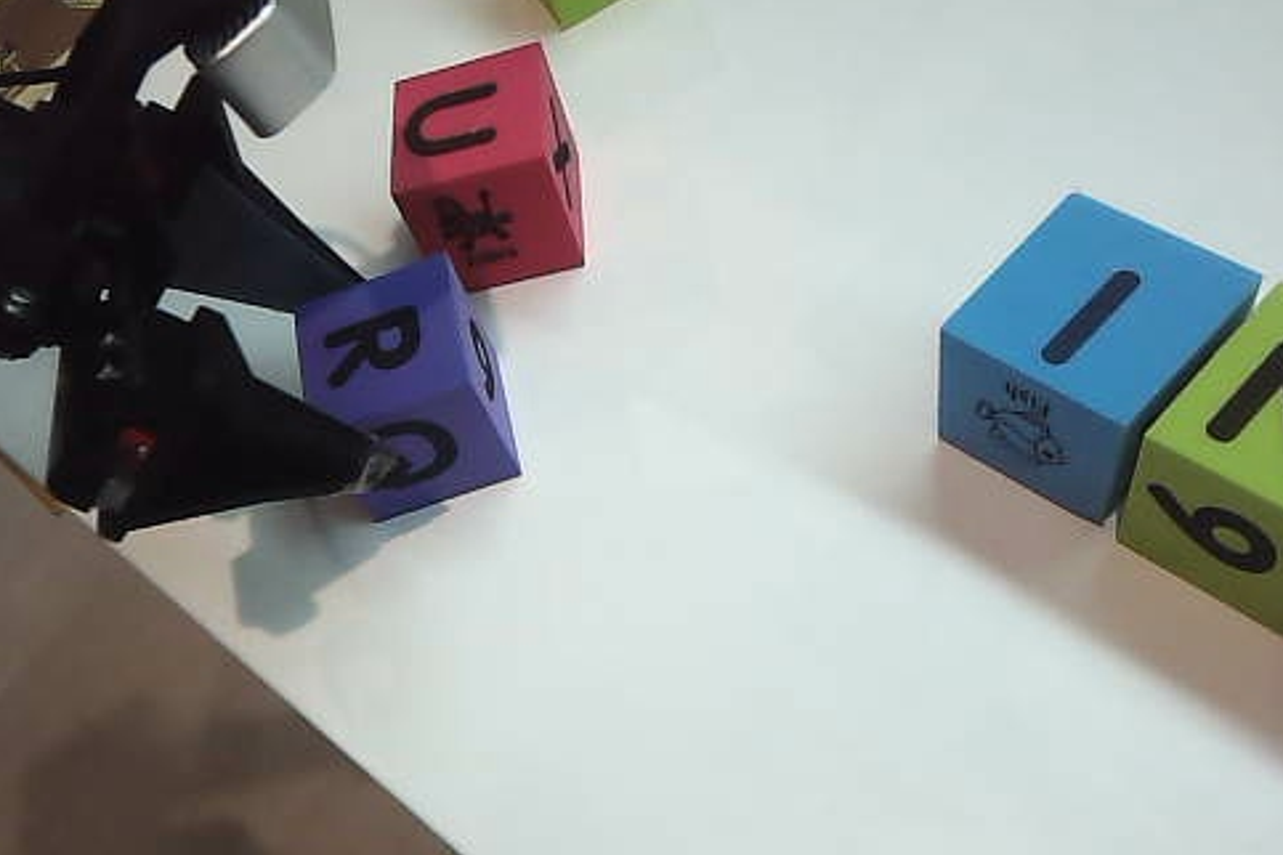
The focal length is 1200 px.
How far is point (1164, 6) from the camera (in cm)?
38.2
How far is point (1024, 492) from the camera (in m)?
0.327
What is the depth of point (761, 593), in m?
0.337
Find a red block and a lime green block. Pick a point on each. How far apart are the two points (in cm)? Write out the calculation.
Red block: at (482, 139), depth ≈ 37.5 cm
Lime green block: at (1236, 495), depth ≈ 26.3 cm
Gap across the image ≈ 20.5 cm
Depth gap = 37.5 − 26.3 = 11.2 cm
Straight-line distance = √(gap across the image² + depth gap²) = √(20.5² + 11.2²) = 23.4 cm
